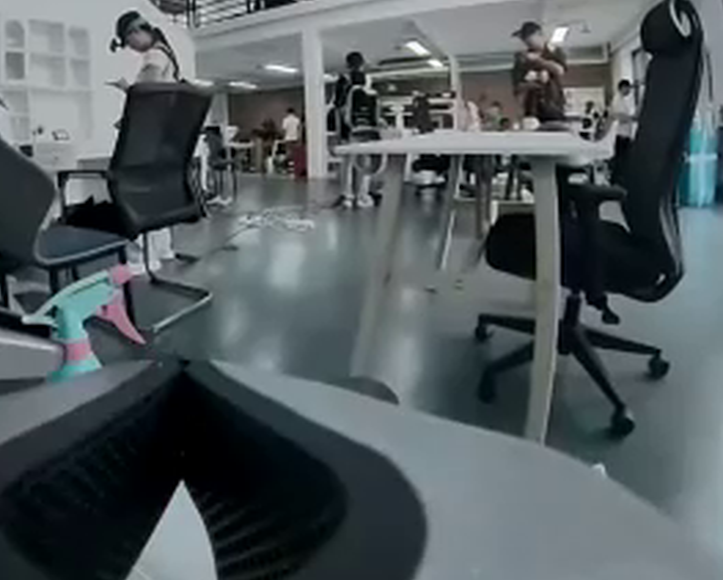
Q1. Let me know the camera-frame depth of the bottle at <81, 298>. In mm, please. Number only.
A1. 277

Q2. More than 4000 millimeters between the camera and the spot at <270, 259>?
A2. No

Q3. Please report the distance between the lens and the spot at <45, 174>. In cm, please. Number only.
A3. 81.9

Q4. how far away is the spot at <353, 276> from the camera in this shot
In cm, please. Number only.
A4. 227.9

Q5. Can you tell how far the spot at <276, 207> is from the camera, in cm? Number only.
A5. 409.3

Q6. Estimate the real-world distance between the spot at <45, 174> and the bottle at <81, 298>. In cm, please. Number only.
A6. 84.0

